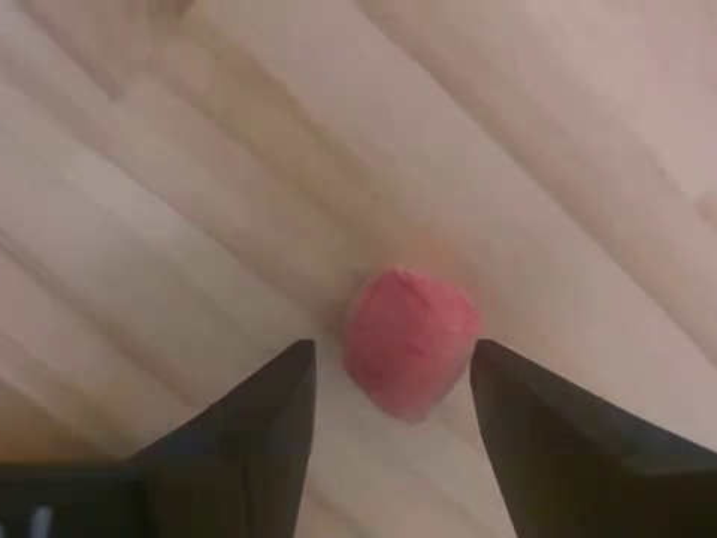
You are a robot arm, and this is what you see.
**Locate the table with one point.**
(x=105, y=195)

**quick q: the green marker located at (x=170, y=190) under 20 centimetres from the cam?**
The camera can't see the green marker from here.

